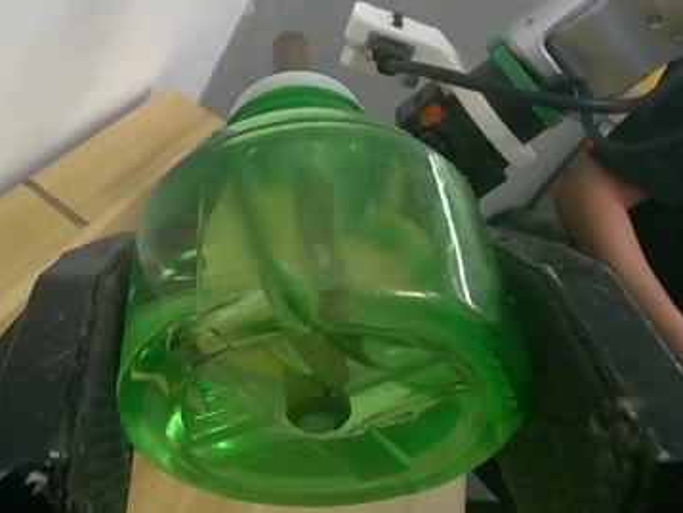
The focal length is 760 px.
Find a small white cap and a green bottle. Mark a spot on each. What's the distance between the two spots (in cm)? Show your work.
Small white cap: at (290, 79), depth ≈ 11.3 cm
Green bottle: at (325, 351), depth ≈ 7.3 cm
Offset across the image ≈ 3.2 cm
Depth offset = 11.3 − 7.3 = 4.0 cm
Distance = √(offset across the image² + depth offset²) = √(3.2² + 4.0²) = 5.1 cm
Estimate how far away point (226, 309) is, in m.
0.071
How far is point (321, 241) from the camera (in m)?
0.075
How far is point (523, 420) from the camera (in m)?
0.078
